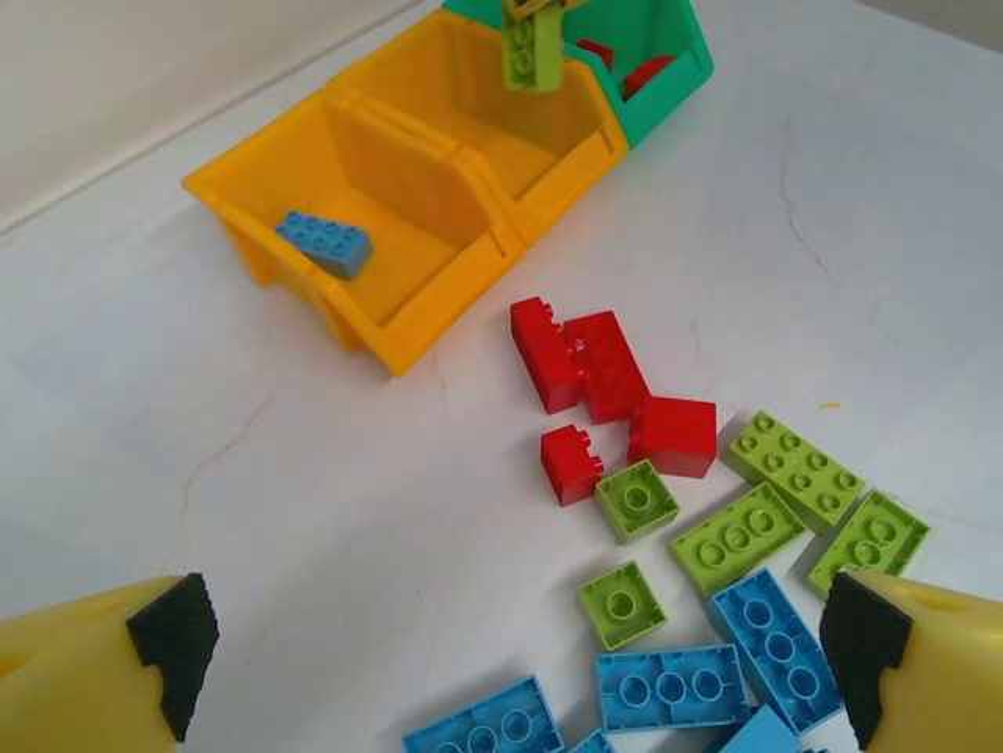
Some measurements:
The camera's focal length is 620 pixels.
the blue brick at (789, 673), width
approximately 1.3 inches
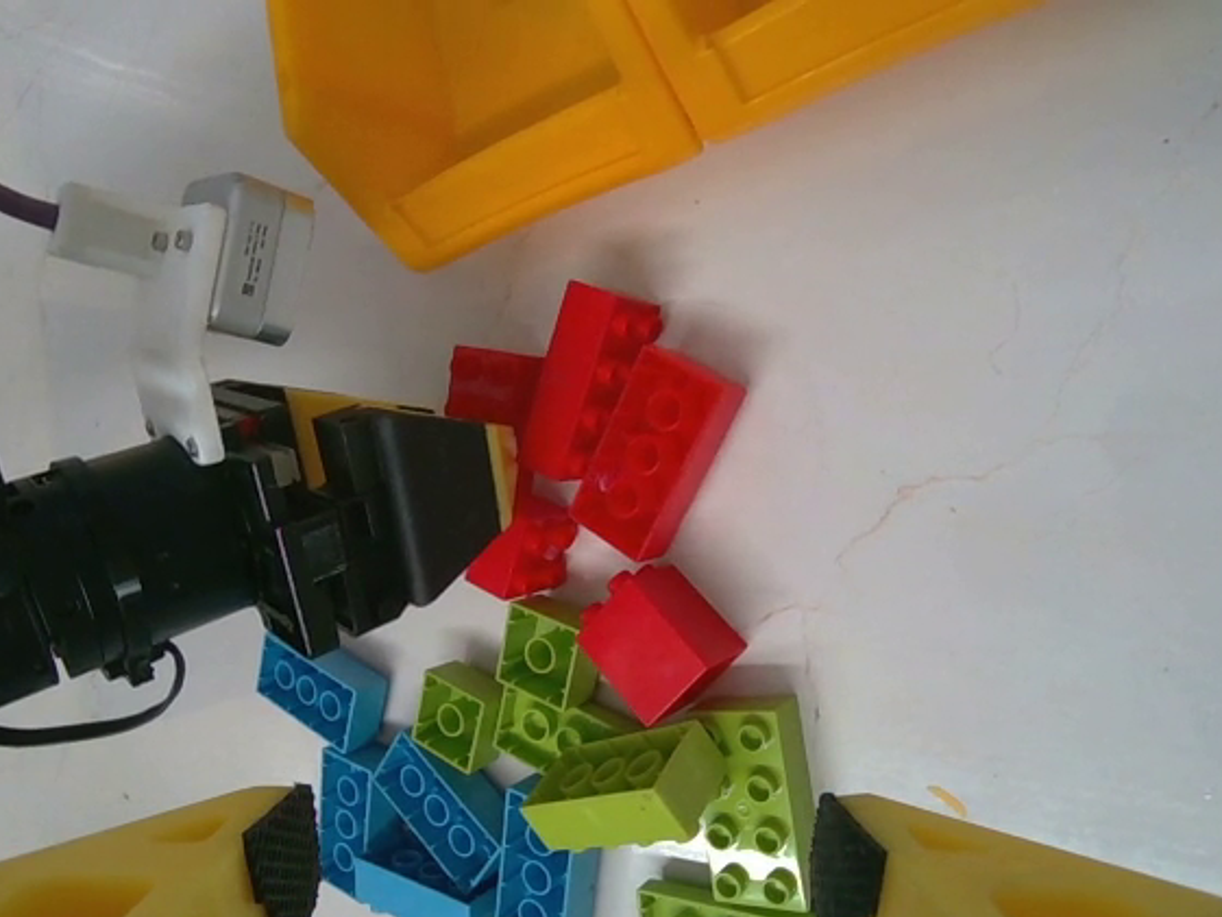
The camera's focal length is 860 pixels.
the small square light blue brick at (332, 695), width
approximately 1.5 inches
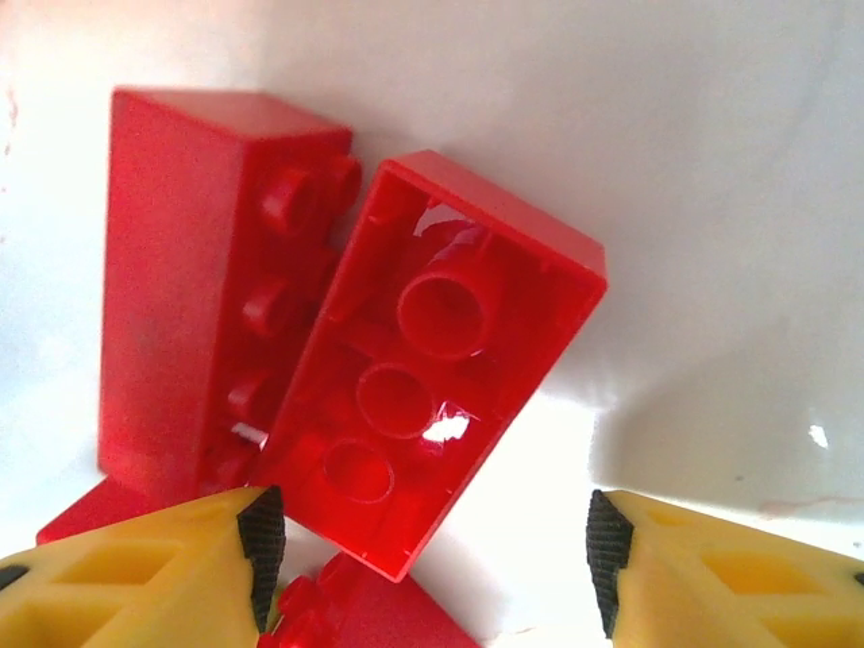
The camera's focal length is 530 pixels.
the red lego at (463, 290), width
approximately 1.3 inches
